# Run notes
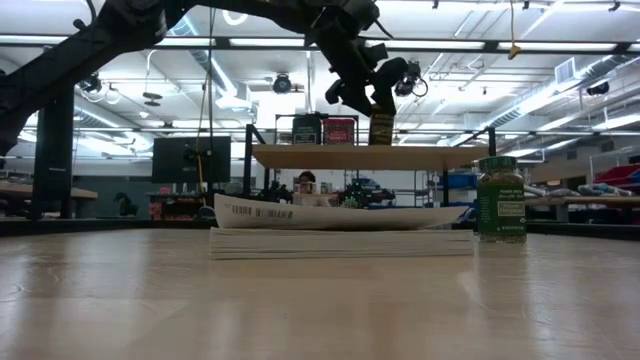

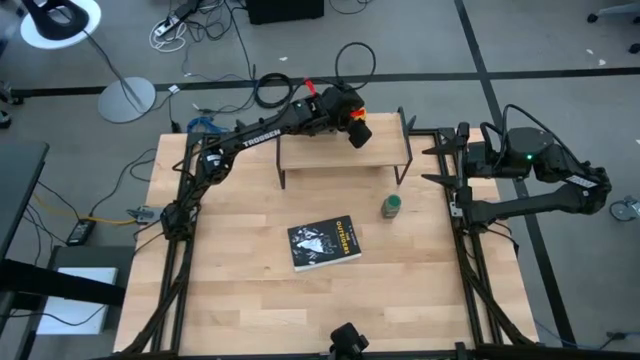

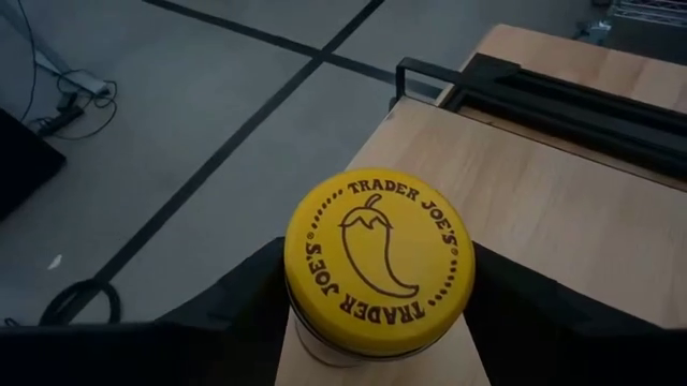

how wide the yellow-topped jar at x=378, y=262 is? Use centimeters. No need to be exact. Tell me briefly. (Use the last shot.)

The width of the yellow-topped jar at x=378, y=262 is 4 centimeters.

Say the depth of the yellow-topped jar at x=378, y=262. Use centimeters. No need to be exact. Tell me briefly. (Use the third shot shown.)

Seen from the camera, the yellow-topped jar at x=378, y=262 lies at a depth of 8 centimeters.

